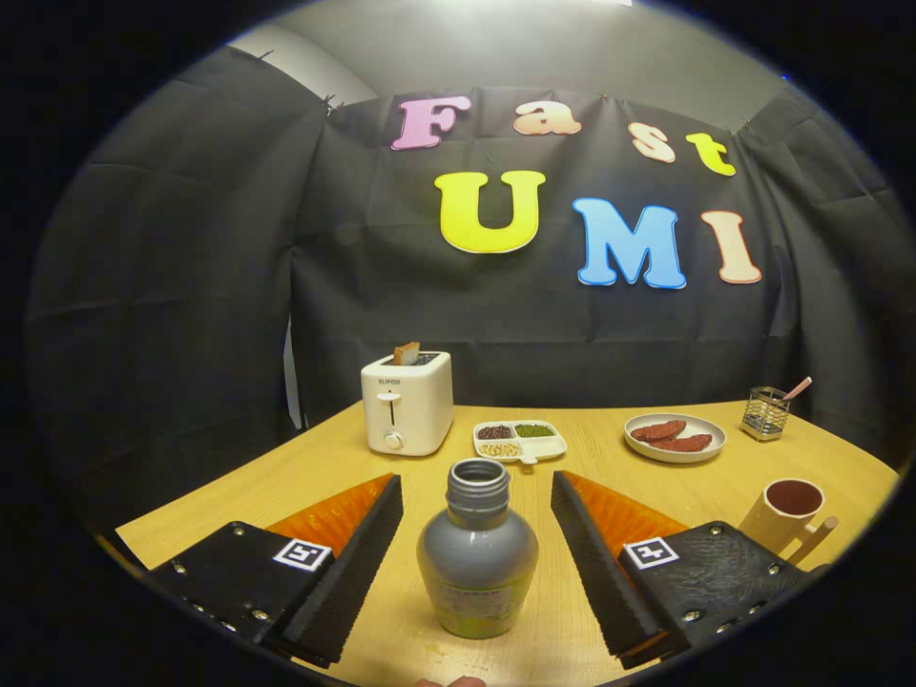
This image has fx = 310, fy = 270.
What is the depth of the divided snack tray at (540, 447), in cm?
52.9
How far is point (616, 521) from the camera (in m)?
0.096
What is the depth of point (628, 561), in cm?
6.5
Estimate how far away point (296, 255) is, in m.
0.781
